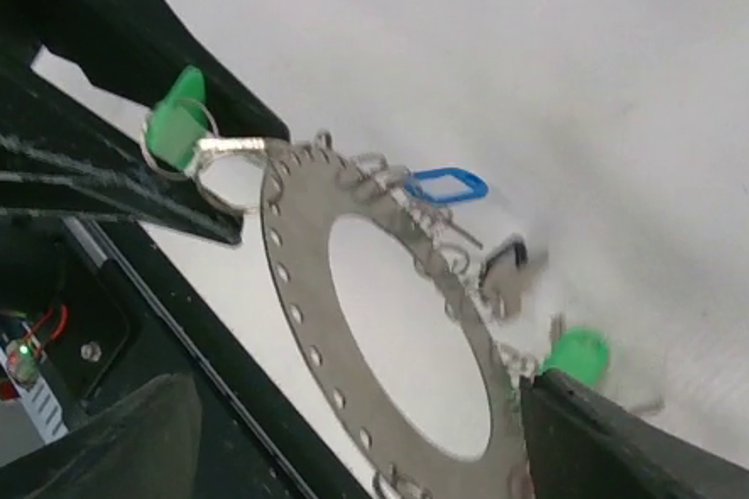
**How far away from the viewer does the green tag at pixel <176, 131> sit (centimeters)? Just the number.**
17.4

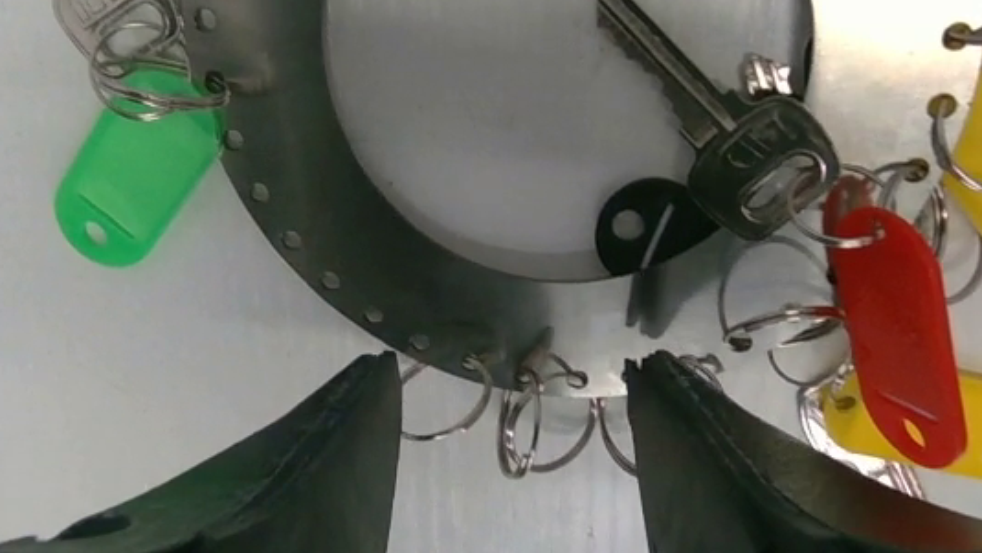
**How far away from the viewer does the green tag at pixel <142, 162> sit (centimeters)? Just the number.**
16.0

